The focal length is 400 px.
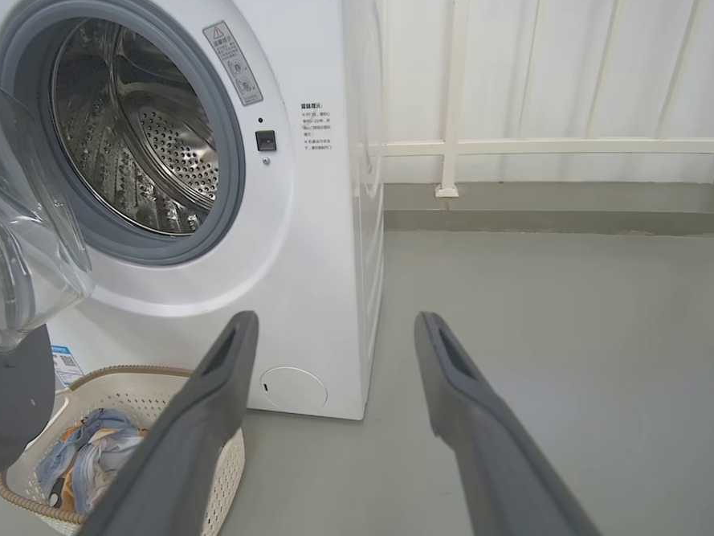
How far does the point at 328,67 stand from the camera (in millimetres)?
351

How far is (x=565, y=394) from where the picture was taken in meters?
0.67

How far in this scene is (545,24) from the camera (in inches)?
39.26

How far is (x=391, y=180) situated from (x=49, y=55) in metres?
0.99

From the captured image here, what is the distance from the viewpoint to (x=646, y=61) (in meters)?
1.01

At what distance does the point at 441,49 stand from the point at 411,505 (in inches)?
40.47

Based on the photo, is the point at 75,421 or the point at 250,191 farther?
the point at 75,421

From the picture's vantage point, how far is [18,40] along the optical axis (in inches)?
14.94

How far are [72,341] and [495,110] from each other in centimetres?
113.8

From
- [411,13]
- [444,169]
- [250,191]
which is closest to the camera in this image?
[250,191]

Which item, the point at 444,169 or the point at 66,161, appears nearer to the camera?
the point at 66,161

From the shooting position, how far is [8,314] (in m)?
0.27

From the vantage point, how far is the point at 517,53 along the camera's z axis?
3.416ft

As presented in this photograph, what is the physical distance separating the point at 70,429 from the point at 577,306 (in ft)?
3.07

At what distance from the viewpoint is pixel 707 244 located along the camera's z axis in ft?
3.48

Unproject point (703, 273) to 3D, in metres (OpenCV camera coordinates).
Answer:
(0.787, 0.013, 0.949)

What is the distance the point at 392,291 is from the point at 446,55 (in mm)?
638

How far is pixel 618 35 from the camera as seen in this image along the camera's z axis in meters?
0.99

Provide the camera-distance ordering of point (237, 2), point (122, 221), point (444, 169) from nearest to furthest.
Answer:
point (237, 2) < point (122, 221) < point (444, 169)

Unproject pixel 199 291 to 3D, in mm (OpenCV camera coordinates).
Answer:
(-219, 33, 535)

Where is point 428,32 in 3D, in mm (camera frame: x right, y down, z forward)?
(182, -606, 1023)

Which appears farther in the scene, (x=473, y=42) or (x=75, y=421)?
(x=473, y=42)

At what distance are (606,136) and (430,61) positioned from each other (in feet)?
1.71
